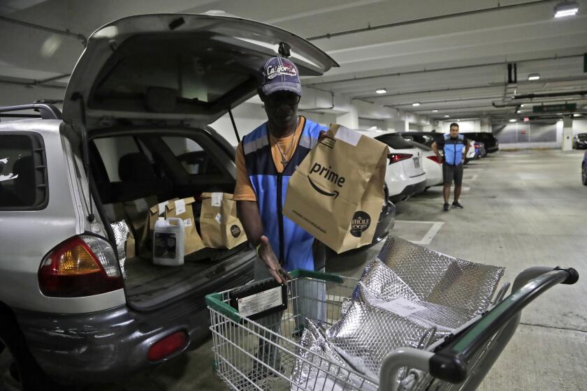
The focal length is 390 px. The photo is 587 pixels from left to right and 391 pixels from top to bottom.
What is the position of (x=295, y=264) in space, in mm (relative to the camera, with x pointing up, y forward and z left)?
(-317, 1770, -11)

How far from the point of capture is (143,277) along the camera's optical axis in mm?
2623

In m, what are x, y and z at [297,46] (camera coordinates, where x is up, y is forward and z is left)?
(0.78, 2.02, -0.02)

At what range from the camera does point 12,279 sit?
1.71m

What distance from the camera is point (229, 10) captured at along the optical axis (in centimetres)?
625

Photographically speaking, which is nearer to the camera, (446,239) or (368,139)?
(368,139)

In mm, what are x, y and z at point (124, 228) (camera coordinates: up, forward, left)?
(-270, 3154, 1372)

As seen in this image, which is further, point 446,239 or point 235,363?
point 446,239

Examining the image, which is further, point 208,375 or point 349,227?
point 208,375

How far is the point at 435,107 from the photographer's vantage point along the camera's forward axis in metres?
24.7

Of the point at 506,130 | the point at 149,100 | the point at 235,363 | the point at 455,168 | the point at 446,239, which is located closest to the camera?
the point at 235,363

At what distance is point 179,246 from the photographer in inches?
112

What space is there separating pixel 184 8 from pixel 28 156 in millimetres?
4780

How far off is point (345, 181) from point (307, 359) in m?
0.59

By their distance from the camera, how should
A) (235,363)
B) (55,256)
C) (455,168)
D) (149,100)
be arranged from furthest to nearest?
(455,168), (149,100), (55,256), (235,363)

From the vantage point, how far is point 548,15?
23.1 feet

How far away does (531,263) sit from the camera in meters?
4.16

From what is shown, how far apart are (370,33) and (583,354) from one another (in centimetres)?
707

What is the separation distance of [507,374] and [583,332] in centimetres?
91

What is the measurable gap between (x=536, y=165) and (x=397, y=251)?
1872cm

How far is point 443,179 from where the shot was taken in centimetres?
785

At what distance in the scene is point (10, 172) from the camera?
1.95 meters

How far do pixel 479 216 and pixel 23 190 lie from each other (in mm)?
6765
